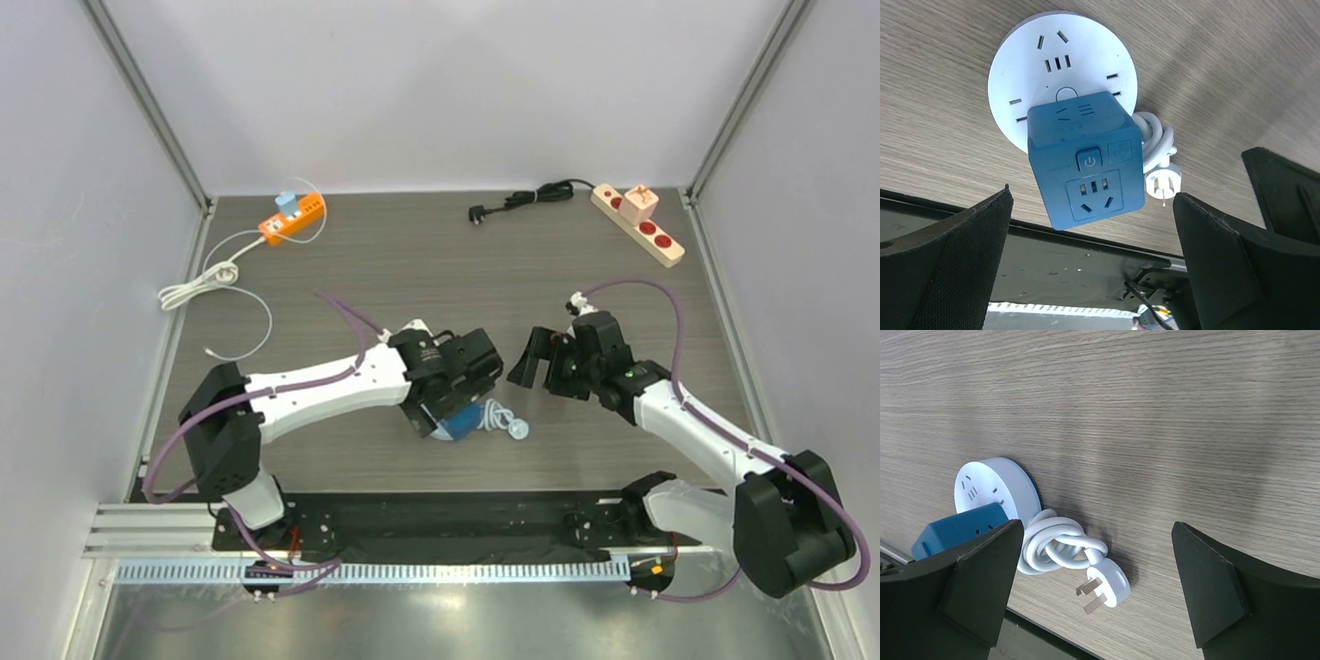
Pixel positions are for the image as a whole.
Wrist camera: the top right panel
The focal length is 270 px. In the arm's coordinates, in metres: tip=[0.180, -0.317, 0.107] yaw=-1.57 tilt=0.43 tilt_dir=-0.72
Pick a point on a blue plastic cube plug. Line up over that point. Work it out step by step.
Blue plastic cube plug: pixel (1086, 172)
Going straight down, the gripper lands at: (1091, 193)
Offset right in the picture ~ -0.003 m
Offset up in the picture ~ 0.015 m
Picture right, in the arm's axes = (cos(yaw), sin(yaw)) = (cos(-1.57), sin(-1.57)) = (0.001, -1.000)
Picture up, in the arm's axes = (-sin(yaw), cos(yaw)) = (1.000, 0.001)
Move = offset right * picture right + offset up * picture up = -0.003 * (0.001, -1.000) + 0.015 * (1.000, 0.001) = (0.015, 0.003) m
Target = tip + move = (0.180, -0.317) + (0.015, 0.003) = (0.195, -0.314) m
Length of the move = sqrt(0.015**2 + 0.003**2) = 0.015 m
Lined up before moving (within 0.02 m)? 0.015 < 0.02, so yes
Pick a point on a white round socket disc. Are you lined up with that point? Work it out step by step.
White round socket disc: pixel (1028, 68)
Going straight down, the gripper lands at: (1091, 193)
Offset right in the picture ~ -0.023 m
Offset up in the picture ~ 0.057 m
Picture right, in the arm's axes = (cos(yaw), sin(yaw)) = (cos(-1.57), sin(-1.57)) = (0.001, -1.000)
Picture up, in the arm's axes = (-sin(yaw), cos(yaw)) = (1.000, 0.001)
Move = offset right * picture right + offset up * picture up = -0.023 * (0.001, -1.000) + 0.057 * (1.000, 0.001) = (0.057, 0.023) m
Target = tip + move = (0.180, -0.317) + (0.057, 0.023) = (0.237, -0.294) m
Length of the move = sqrt(0.057**2 + 0.023**2) = 0.061 m
Lined up (within 0.02 m)? 0.061 >= 0.02, so no
